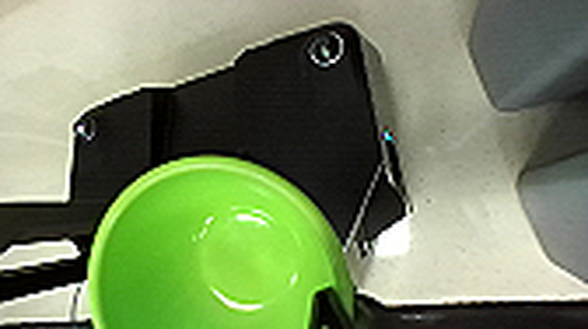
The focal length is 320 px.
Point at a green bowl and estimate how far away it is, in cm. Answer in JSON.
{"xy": [215, 250], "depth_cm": 18.2}
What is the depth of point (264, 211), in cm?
17.4
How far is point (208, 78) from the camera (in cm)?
65.2
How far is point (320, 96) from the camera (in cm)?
48.9
